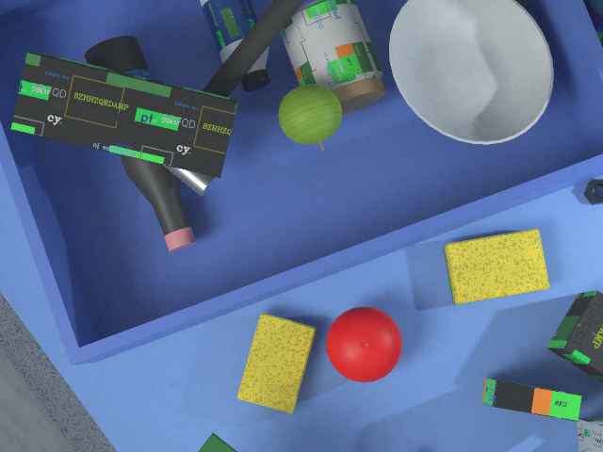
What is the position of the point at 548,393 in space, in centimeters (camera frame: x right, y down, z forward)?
(24.8, 16.8, 105.3)

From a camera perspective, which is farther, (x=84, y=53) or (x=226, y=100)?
(x=84, y=53)

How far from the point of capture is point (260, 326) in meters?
1.110

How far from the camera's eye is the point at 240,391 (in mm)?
1103

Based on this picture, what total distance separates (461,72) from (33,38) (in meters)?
0.473

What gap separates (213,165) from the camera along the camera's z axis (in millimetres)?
1007

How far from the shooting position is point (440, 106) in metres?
1.087

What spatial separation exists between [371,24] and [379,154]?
0.482ft

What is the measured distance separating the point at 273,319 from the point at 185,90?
268 mm

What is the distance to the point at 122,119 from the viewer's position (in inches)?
39.11

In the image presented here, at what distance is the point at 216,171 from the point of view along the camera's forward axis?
1008mm

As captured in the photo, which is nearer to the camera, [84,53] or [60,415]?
[84,53]

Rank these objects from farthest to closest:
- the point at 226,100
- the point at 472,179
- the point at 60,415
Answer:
1. the point at 60,415
2. the point at 472,179
3. the point at 226,100

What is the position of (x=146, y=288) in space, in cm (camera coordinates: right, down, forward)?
(-16.8, 6.8, 113.9)

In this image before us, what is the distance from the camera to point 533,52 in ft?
3.627

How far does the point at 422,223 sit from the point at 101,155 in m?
0.369

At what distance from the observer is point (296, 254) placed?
1.142m
